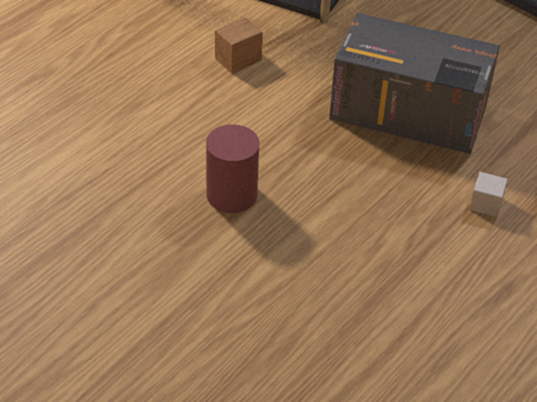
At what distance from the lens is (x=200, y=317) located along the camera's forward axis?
873 millimetres

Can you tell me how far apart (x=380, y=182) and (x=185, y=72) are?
22.1 centimetres

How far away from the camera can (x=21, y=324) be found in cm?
86.3

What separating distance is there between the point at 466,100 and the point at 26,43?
41.8 centimetres

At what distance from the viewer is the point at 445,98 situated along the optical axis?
0.974 m

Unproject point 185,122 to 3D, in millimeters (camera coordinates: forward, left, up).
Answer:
(1024, 74, 69)

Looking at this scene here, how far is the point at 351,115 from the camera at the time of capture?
1.022m

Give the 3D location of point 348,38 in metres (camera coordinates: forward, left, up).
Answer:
(1.004, -0.069, 0.140)

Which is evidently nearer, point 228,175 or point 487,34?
point 228,175

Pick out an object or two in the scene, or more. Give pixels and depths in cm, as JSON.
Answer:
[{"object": "block", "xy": [238, 45], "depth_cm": 105.5}, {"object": "cylinder", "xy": [232, 167], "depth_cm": 91.2}]

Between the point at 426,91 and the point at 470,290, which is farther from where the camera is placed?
the point at 426,91

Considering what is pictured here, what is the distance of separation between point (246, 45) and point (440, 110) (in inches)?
7.63

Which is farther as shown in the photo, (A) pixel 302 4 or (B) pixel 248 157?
(A) pixel 302 4

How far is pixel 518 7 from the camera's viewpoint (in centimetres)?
115.6

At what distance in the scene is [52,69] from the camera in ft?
3.509

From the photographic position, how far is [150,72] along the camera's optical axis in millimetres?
1071

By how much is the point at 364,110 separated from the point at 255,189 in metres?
0.134

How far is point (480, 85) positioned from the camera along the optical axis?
0.966 m
